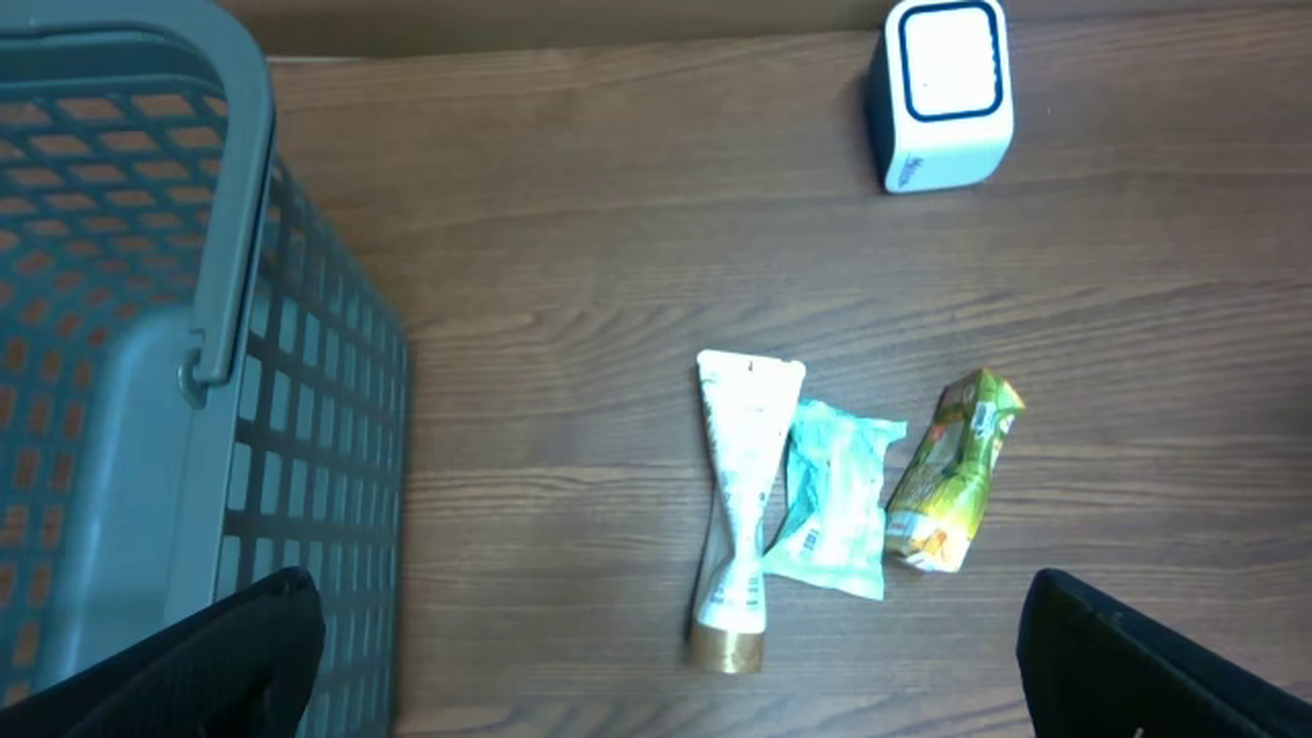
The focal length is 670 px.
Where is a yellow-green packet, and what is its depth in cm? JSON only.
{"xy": [939, 495], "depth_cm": 42.3}
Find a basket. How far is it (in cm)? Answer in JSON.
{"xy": [208, 370], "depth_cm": 22.3}
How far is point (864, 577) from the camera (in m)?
0.44
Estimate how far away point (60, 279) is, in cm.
44.1
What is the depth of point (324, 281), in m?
0.34
